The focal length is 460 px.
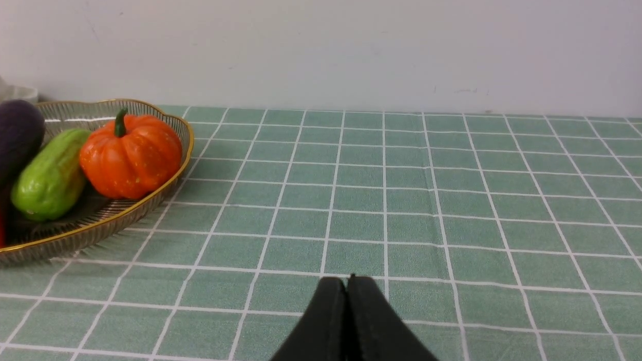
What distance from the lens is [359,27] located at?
0.530 metres

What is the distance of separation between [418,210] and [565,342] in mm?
160

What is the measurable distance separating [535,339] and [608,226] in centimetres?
15.6

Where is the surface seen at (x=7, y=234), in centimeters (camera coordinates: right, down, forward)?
(-25.1, 4.4, 37.9)

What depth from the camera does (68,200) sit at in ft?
1.246

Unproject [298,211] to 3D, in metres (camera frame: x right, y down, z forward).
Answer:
(-0.020, 0.028, 0.426)

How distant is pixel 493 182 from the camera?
1.508ft

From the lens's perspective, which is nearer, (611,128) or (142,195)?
(142,195)

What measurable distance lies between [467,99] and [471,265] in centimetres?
27.8

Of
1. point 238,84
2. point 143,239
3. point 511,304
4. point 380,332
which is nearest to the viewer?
point 380,332

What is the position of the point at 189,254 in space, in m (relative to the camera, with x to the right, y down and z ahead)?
(-0.106, 0.061, 0.380)

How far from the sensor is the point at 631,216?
0.411 metres

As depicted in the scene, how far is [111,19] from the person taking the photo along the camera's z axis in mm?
553

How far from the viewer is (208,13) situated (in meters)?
0.538

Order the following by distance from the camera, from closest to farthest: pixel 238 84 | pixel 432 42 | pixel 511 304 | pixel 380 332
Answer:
pixel 380 332 < pixel 511 304 < pixel 432 42 < pixel 238 84

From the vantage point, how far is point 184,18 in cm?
54.4

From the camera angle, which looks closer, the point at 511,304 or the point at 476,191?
the point at 511,304

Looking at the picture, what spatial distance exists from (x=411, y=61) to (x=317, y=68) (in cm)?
11.2

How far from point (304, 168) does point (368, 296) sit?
388 millimetres

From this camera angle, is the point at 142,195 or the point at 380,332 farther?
the point at 142,195

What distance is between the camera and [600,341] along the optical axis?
30.5cm

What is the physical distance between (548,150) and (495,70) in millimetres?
114

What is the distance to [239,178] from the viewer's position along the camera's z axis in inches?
18.65
